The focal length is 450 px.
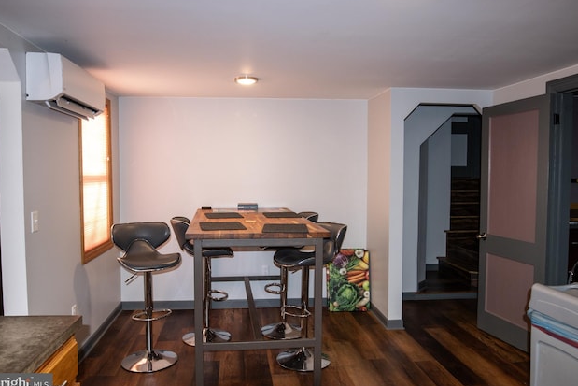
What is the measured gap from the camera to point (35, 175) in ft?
9.48

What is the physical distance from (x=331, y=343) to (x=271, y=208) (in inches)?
64.9

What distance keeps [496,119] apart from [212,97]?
2910 millimetres

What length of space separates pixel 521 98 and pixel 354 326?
2.67m

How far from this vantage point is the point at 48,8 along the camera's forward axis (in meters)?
2.28

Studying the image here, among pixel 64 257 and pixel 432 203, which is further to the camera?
pixel 432 203

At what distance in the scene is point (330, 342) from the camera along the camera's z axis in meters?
4.06

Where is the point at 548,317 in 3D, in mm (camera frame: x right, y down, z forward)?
(1212, 580, 2102)

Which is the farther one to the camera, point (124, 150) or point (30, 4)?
point (124, 150)

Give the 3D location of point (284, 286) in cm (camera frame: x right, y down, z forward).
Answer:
(-4, 83, 397)

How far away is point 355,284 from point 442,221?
2402 mm

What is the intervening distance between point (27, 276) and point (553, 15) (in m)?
3.35

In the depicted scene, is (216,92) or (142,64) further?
(216,92)

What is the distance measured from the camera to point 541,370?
7.14ft

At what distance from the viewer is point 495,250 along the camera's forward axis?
418 centimetres

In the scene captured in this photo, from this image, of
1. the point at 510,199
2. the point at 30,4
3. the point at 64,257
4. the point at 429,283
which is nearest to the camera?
the point at 30,4

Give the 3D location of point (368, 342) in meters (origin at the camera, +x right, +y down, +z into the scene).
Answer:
(0.72, 1.36, 4.09)

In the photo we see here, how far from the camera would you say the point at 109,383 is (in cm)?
325

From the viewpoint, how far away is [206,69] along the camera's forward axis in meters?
3.60

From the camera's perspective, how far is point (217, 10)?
229 centimetres

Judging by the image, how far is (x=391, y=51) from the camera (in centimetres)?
308

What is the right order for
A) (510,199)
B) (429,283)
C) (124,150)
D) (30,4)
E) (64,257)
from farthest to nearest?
1. (429,283)
2. (124,150)
3. (510,199)
4. (64,257)
5. (30,4)

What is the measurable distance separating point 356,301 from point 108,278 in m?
2.62
